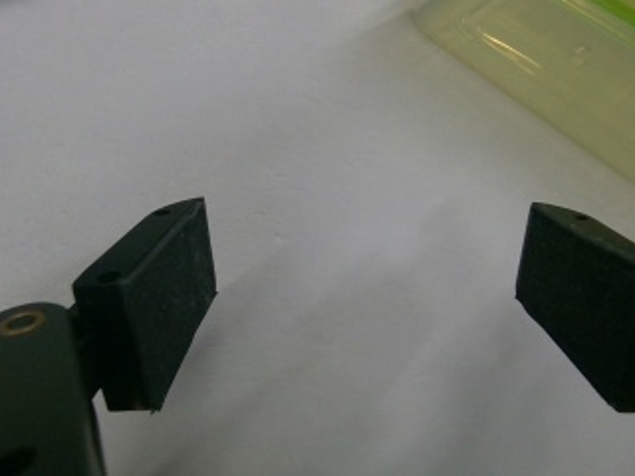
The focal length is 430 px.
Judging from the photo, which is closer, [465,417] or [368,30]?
[465,417]

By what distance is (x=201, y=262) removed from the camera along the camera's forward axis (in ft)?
0.32

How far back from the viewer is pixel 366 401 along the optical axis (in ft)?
0.35

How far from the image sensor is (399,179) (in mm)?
141

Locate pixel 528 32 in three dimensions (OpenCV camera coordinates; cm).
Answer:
(9.1, -8.9, 18.1)

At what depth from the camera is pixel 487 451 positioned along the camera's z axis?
0.10 m

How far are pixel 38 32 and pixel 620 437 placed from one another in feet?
0.74

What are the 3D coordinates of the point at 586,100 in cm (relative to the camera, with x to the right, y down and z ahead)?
(10.7, -5.5, 16.5)

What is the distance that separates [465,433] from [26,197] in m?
0.14

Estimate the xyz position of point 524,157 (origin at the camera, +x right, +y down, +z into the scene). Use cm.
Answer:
(7.4, -2.9, 15.0)

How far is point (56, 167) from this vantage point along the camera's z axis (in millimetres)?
133

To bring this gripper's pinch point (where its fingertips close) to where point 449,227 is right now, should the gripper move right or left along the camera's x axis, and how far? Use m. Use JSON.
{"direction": "right", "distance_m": 0.032}

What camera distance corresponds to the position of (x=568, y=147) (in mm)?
154

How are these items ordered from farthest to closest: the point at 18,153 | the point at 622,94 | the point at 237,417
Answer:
the point at 622,94
the point at 18,153
the point at 237,417

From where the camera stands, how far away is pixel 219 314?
11.6 cm

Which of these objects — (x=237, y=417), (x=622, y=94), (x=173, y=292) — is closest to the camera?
(x=173, y=292)

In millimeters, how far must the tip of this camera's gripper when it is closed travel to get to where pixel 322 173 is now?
37

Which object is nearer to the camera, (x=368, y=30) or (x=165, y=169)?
(x=165, y=169)

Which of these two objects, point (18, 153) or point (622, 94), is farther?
point (622, 94)

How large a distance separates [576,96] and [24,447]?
195 mm

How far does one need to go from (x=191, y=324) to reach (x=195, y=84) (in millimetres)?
96

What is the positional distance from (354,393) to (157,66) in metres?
0.13

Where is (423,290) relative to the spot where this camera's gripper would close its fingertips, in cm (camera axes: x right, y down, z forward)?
(2.1, 2.0, 1.6)

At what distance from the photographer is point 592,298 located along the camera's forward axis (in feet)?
0.24

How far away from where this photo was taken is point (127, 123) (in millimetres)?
143

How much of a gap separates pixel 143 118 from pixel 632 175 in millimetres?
171

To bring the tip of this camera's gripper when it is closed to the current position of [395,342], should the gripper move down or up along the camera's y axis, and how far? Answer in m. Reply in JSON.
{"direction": "down", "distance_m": 0.033}
